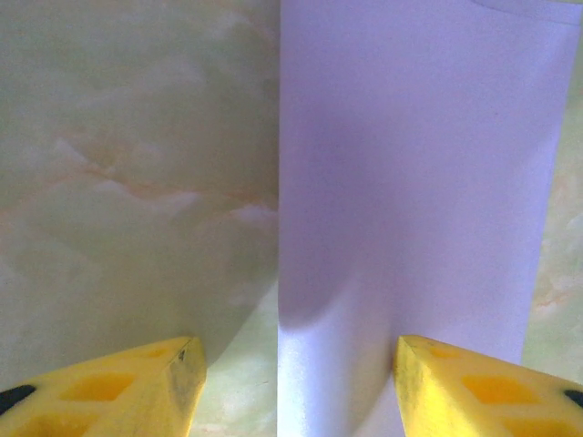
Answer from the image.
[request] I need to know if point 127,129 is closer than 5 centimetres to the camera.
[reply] no
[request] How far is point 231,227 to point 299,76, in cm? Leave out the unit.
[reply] 3.9
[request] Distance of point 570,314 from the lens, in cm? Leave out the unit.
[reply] 13.0
